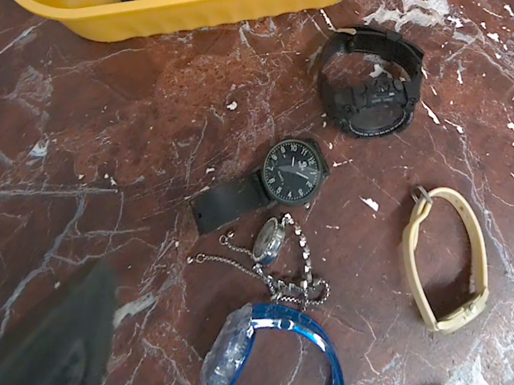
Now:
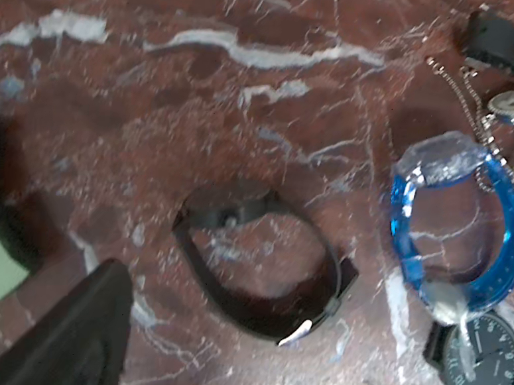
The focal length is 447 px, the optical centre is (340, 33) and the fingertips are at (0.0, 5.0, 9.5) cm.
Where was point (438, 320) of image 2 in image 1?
out of view
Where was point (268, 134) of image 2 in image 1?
out of view
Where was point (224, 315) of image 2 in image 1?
out of view
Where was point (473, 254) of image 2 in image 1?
[318, 377]
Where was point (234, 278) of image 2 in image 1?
out of view
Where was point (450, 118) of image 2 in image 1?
[235, 287]
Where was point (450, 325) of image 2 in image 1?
out of view
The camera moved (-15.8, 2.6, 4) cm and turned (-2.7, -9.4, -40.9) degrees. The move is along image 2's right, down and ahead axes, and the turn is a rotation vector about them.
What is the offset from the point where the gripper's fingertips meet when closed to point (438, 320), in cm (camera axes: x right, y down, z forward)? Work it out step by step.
Match in image 1: out of view, so can't triangulate
Depth by eye ~ 20.6 cm
Right of the camera ~ 4.5 cm
Down from the camera ~ 12.4 cm
From the fingertips = (right, down, depth) - fingertips = (4.5, 12.4, 20.6) - (0.0, 5.0, 9.5) = (4.5, 7.4, 11.1) cm
Between the fingers? no
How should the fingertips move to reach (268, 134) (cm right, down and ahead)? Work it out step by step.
Match in image 1: out of view, so can't triangulate
Depth by eye ~ 22.9 cm
Right of the camera ~ -3.7 cm
Down from the camera ~ 4.9 cm
From the fingertips = (right, down, depth) - fingertips = (-3.7, 4.9, 22.9) - (0.0, 5.0, 9.5) = (-3.7, -0.1, 13.4) cm
Between the fingers? no
